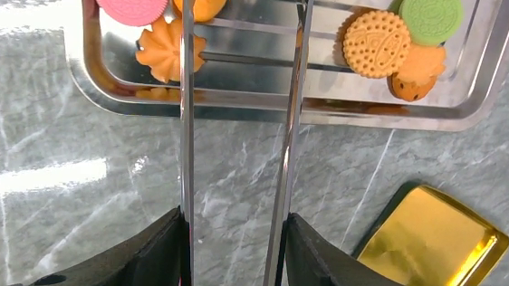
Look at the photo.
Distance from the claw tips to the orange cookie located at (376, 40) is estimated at 7.3 inches.
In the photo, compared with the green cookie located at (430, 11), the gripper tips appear lower.
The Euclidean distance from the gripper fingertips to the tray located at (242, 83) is 5.6 inches.
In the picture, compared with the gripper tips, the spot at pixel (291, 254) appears lower.
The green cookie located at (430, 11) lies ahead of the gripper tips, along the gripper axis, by 7.0 inches.
